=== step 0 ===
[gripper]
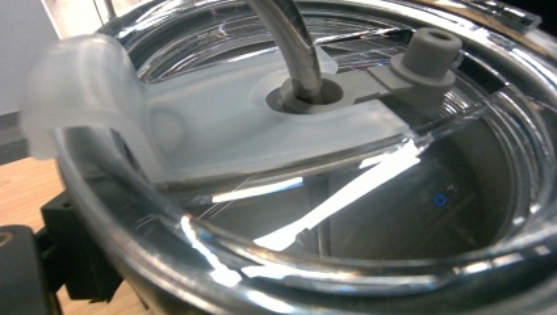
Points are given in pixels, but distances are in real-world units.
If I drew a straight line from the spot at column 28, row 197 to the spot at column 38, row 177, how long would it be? About 0.1 feet.
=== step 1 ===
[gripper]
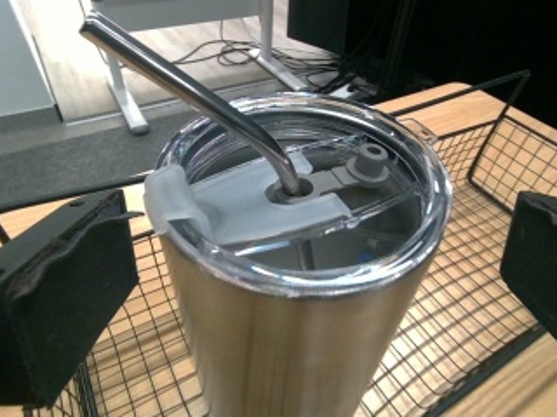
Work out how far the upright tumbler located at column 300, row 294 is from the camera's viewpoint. About 0.3 feet.
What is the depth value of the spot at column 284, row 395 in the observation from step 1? About 0.4 feet.
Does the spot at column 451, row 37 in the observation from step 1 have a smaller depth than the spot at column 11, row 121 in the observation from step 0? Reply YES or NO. YES.
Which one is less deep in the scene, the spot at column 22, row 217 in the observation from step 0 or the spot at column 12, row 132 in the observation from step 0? The spot at column 22, row 217 in the observation from step 0.
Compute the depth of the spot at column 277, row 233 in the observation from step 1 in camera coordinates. About 0.3 feet.
